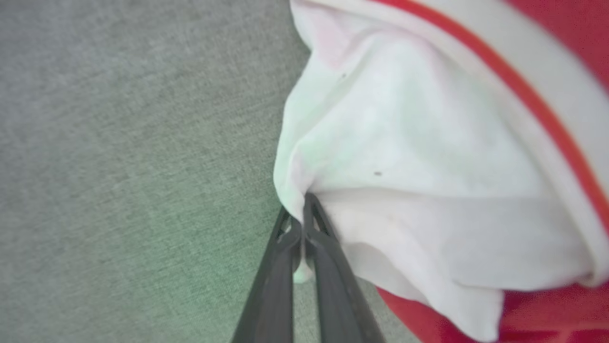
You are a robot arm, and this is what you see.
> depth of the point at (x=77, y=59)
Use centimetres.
7.7 centimetres
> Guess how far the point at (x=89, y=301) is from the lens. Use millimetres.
96 millimetres
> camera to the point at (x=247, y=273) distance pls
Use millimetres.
103 millimetres
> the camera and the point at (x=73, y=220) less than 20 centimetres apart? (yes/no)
Yes
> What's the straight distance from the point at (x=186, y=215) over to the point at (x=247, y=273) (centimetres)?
3.7 centimetres
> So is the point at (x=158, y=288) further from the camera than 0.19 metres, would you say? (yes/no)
No
